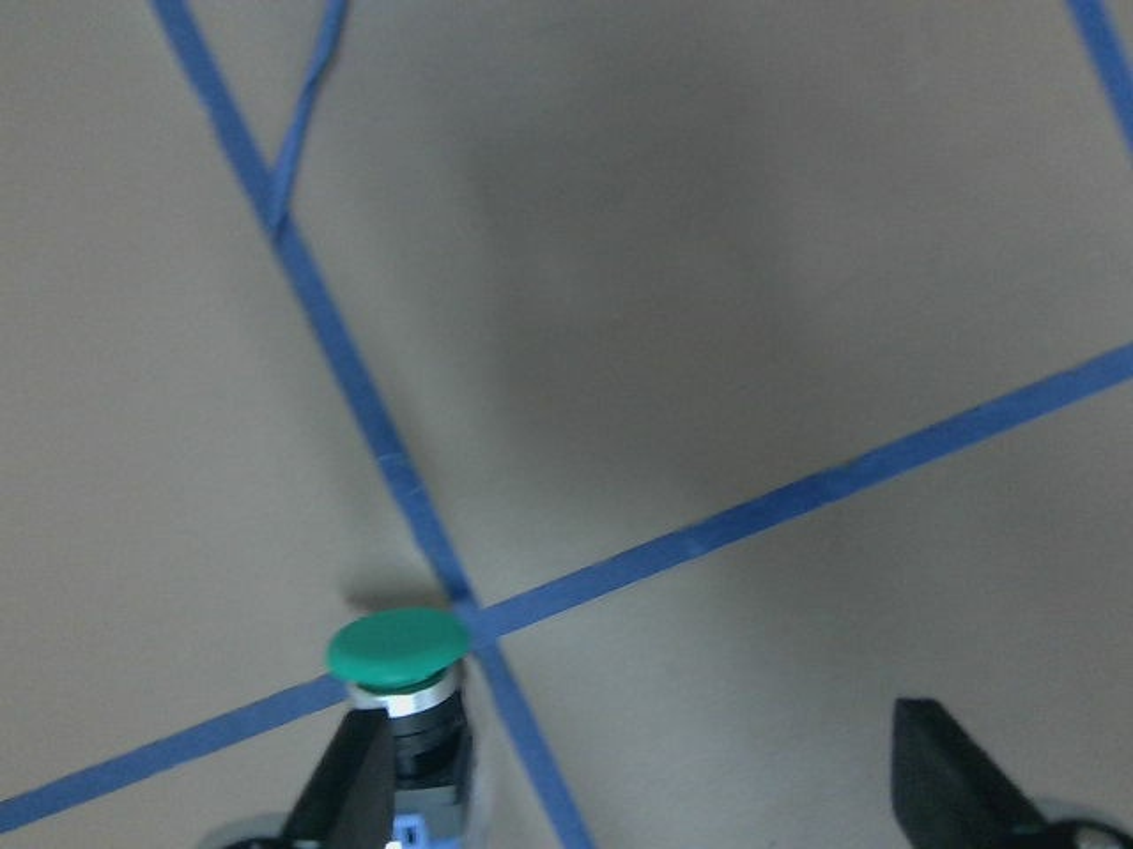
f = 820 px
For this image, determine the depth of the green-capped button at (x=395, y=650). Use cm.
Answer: About 23.3 centimeters.
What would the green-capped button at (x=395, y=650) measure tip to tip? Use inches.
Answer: About 1.5 inches.
